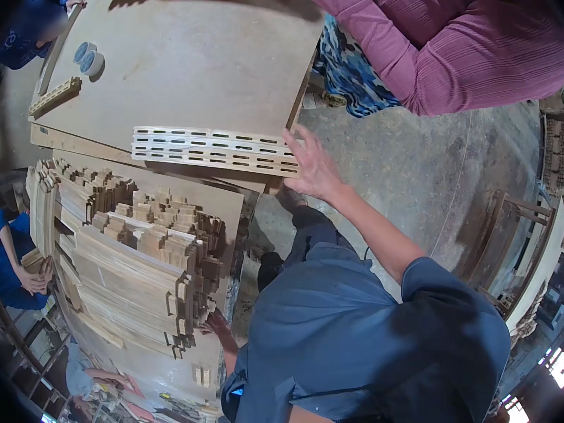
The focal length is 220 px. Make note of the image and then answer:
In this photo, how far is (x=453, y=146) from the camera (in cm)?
123.4

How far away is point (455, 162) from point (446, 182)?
0.607 ft

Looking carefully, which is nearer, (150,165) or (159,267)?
(159,267)

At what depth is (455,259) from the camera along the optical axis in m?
1.454

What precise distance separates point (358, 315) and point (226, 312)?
52.7 centimetres

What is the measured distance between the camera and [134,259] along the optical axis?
269 millimetres

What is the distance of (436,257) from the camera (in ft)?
4.664

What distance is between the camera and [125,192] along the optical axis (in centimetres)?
47.5

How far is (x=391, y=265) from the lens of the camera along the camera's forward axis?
0.390m

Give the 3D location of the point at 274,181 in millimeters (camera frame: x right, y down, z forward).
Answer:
(-17, -69, 501)

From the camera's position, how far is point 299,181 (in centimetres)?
43.6

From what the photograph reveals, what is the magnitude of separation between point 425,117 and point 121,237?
1.684m

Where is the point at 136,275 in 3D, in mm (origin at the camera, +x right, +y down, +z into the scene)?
(-214, 95, 256)

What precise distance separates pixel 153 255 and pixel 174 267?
0.136ft

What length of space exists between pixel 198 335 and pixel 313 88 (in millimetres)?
1321

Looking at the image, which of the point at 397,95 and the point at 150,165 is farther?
the point at 150,165

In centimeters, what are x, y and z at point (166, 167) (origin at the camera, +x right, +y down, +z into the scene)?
(-29.4, -11.0, 48.5)

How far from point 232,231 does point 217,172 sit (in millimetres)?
159

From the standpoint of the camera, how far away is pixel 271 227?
138.1 cm

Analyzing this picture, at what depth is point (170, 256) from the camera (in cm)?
28.6
